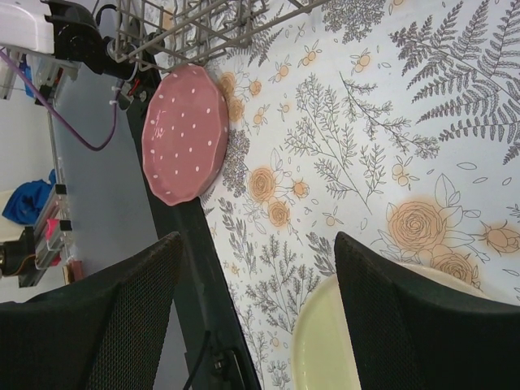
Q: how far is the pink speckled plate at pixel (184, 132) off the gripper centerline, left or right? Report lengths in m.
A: 0.108 m left, approximately.
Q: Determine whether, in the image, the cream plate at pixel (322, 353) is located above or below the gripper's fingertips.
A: The cream plate at pixel (322, 353) appears below the gripper's fingertips in the image.
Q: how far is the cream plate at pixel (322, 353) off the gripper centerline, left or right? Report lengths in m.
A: 0.059 m right, approximately.
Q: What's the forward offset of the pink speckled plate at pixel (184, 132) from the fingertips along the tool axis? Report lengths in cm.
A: Around 28.6 cm forward.
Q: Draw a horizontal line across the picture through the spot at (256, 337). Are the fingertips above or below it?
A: In the picture, the fingertips are above the spot at (256, 337).
